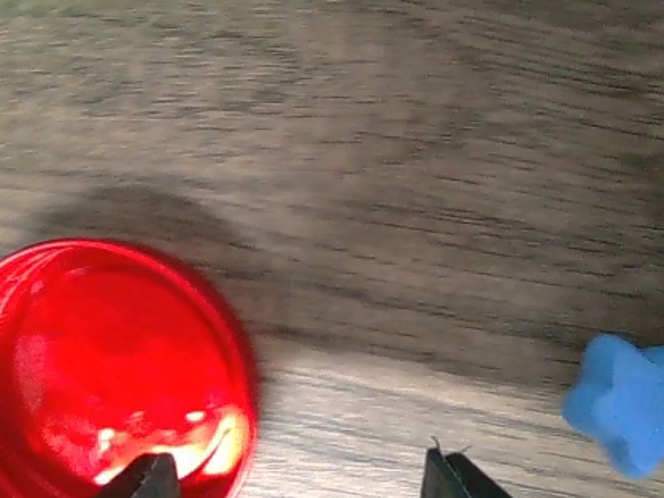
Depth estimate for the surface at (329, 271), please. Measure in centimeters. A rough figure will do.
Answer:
12 cm
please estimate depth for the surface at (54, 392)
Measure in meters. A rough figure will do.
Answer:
0.13 m
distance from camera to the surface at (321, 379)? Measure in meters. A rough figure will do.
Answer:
0.12 m
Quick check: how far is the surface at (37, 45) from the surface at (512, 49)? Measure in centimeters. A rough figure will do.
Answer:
9 cm
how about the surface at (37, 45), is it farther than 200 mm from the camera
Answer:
no
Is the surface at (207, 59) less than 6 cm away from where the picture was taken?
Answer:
no
